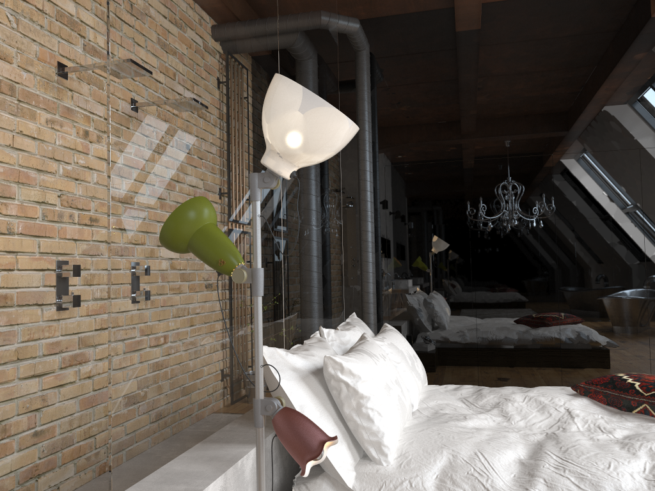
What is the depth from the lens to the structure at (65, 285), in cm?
279.7
